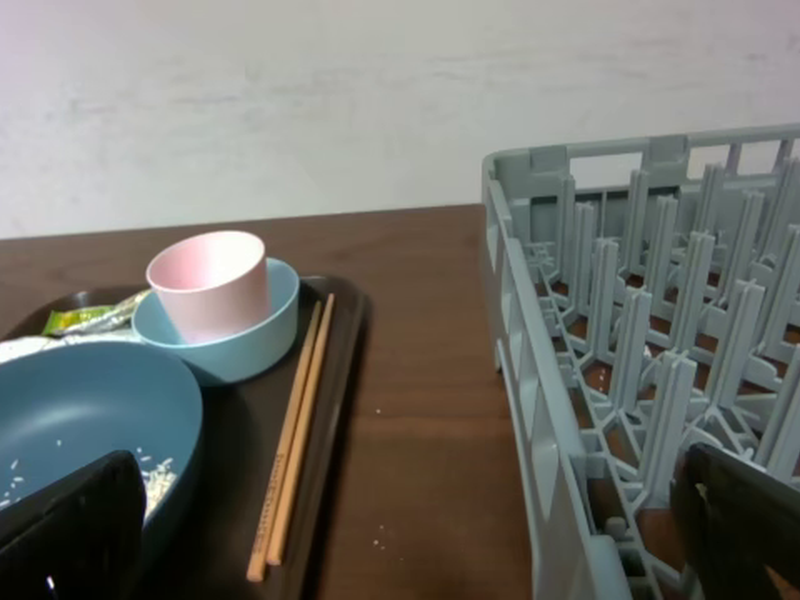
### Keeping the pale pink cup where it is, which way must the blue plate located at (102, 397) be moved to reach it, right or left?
right

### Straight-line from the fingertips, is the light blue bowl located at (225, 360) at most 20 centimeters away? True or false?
false

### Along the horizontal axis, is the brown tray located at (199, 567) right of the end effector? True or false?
false

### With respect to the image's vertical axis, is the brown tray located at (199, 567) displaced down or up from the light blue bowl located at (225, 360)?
down

